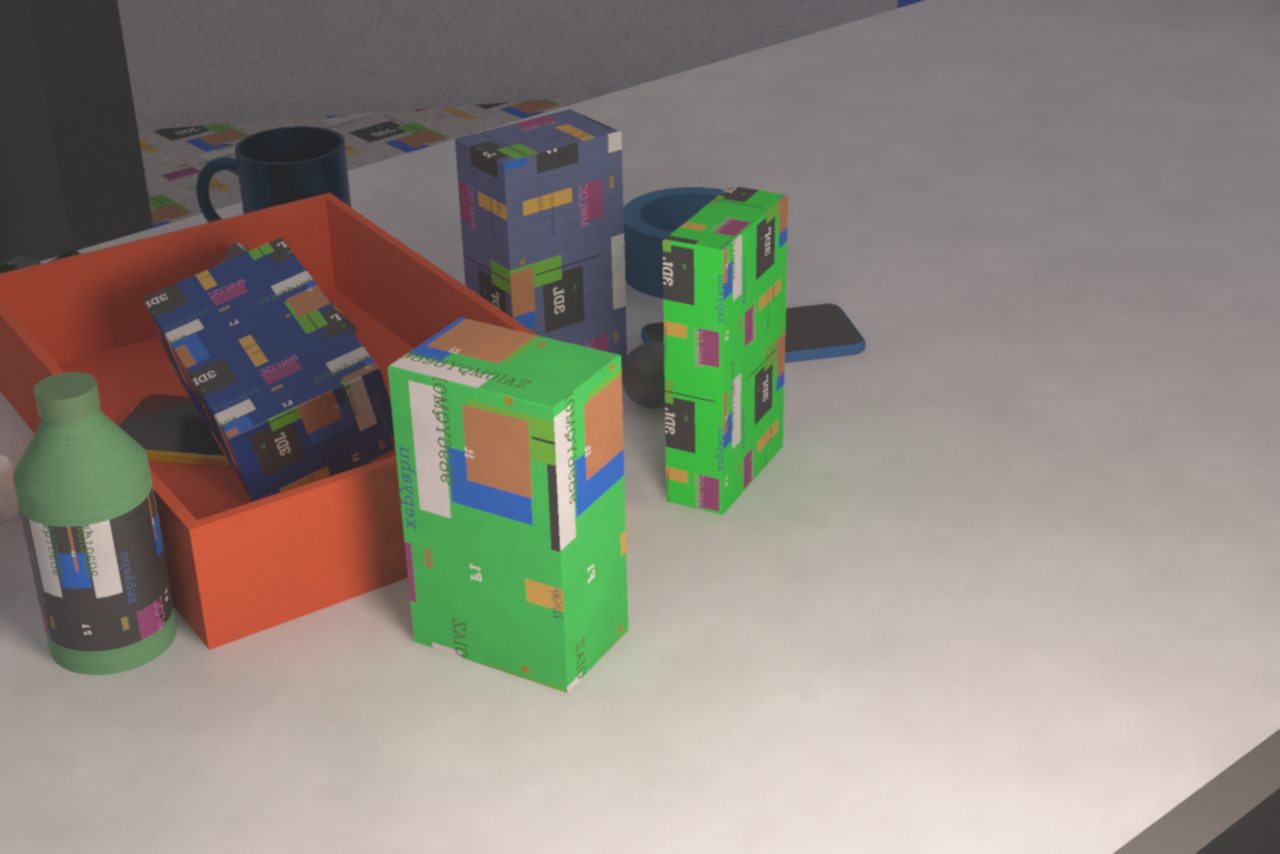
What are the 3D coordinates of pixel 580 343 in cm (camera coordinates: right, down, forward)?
(-4.0, -5.6, 122.9)

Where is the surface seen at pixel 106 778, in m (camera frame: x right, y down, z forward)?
(-0.256, 0.168, 0.884)

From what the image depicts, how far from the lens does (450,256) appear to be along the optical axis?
1.423 meters

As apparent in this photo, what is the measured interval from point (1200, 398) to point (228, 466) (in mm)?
622

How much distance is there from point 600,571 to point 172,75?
135.63 inches

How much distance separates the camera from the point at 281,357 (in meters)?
1.092

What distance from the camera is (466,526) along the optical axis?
91.8 centimetres

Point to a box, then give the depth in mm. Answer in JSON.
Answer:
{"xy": [547, 226], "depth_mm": 1174}

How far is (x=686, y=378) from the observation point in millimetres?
1050

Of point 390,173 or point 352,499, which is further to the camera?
point 390,173

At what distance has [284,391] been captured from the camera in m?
1.069

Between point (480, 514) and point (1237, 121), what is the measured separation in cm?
101.4

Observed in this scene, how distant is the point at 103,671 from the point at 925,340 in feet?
1.985

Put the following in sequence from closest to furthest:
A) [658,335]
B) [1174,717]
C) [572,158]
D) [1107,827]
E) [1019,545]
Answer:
[1107,827], [1174,717], [1019,545], [572,158], [658,335]

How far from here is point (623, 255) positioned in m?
1.222

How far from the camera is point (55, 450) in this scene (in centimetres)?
90.8

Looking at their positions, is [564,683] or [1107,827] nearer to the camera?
[1107,827]

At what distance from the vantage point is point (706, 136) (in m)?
1.646
